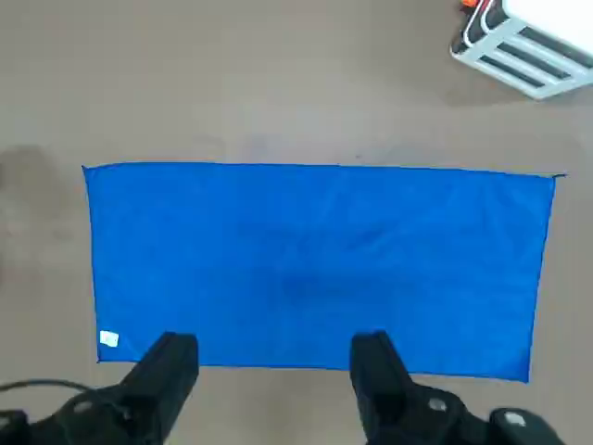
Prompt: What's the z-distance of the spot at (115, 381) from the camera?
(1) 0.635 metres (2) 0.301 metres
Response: 1

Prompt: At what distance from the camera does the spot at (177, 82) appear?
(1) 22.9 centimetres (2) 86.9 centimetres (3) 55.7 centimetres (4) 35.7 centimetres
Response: 3

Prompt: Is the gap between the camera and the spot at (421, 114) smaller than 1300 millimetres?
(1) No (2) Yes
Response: 2

